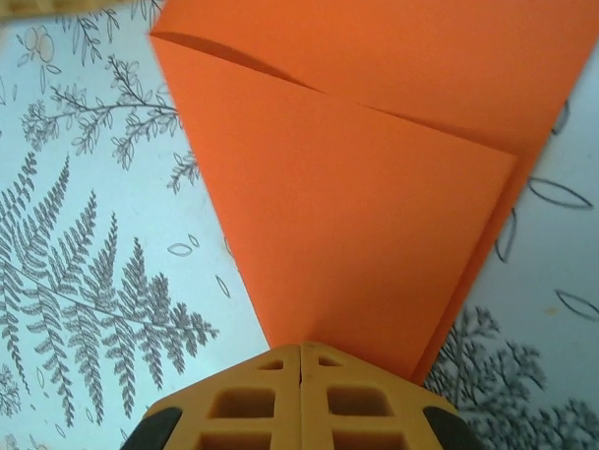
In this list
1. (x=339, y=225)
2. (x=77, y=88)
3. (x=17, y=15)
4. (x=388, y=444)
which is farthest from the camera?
(x=77, y=88)

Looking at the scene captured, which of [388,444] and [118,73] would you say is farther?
[118,73]

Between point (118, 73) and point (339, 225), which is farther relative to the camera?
point (118, 73)

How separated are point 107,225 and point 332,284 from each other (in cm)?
8.3

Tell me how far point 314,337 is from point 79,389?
107mm

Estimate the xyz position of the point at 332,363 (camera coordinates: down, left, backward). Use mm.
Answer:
(29, -7, -82)

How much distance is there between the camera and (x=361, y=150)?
82 millimetres

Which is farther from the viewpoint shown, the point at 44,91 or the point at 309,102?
the point at 44,91

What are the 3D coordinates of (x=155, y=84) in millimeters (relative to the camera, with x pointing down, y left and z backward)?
(-41, 42, -113)

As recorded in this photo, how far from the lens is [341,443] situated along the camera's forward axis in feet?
0.195

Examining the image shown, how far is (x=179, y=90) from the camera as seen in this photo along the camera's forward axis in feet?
0.353

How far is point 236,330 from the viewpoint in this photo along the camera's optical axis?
0.347 ft

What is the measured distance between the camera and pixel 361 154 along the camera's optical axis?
0.082 meters

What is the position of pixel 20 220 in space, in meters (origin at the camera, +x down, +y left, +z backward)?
(-0.002, 0.112, -0.154)

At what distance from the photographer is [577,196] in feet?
0.219

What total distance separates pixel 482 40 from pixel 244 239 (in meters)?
0.067

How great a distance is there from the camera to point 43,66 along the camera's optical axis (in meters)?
0.138

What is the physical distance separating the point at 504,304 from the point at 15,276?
7.05 inches

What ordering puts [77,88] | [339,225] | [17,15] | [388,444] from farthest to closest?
[77,88] → [17,15] → [339,225] → [388,444]

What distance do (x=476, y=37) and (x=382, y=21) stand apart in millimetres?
19

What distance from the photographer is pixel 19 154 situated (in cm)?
15.1

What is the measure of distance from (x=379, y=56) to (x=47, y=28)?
0.124 m

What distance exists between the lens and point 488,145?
0.071 m
